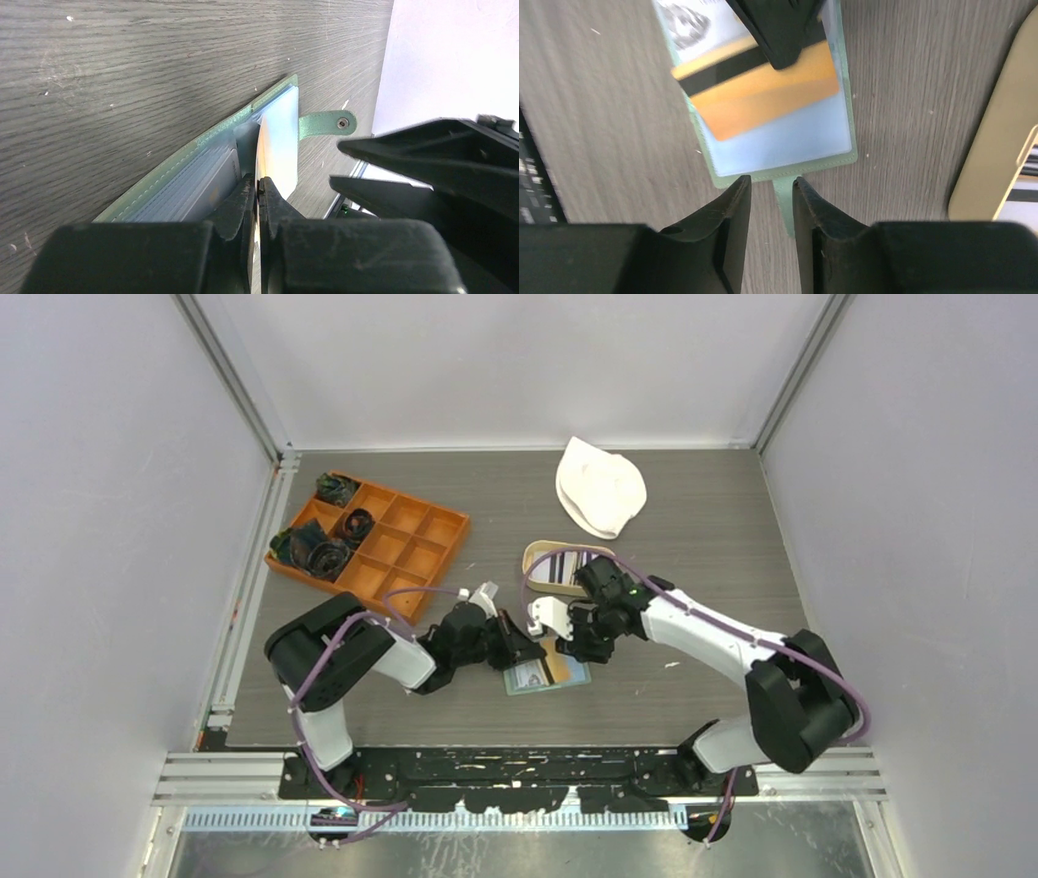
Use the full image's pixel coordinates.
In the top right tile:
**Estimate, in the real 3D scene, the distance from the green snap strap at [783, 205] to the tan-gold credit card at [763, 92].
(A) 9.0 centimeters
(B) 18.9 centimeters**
A

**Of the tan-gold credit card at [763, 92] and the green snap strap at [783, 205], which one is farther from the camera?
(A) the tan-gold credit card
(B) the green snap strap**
B

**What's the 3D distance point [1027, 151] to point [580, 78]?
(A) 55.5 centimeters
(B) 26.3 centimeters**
B

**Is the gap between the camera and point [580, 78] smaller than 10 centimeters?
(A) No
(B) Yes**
A

